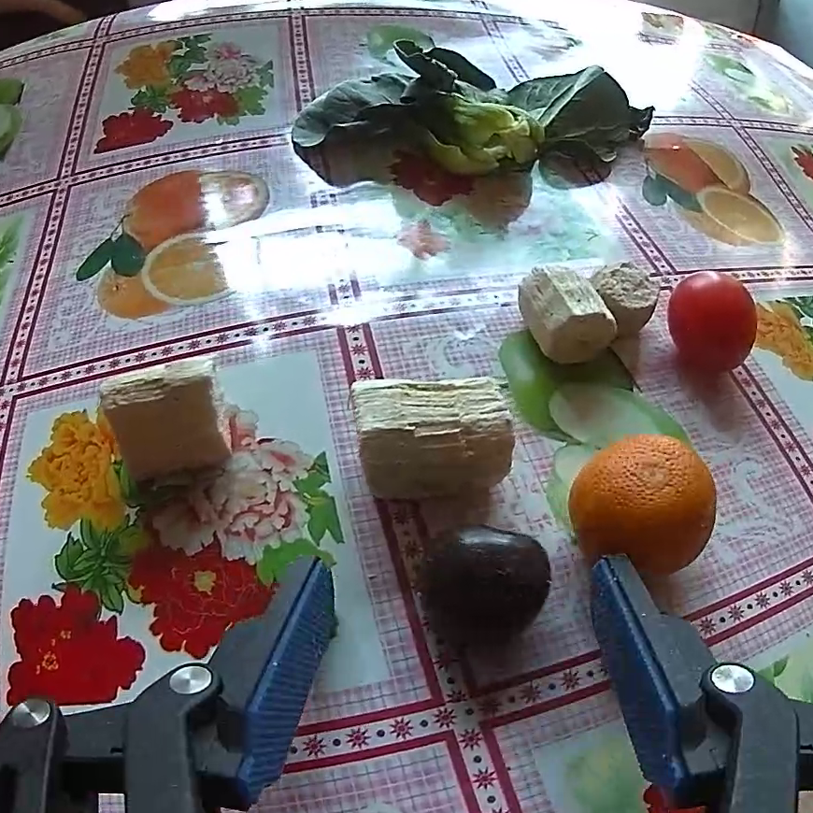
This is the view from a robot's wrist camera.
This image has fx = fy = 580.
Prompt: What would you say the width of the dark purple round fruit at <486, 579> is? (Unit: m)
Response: around 0.027 metres

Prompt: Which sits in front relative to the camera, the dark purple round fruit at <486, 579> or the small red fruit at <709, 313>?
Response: the dark purple round fruit

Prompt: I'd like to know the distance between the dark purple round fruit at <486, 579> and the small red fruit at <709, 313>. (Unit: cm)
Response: around 11.1 centimetres

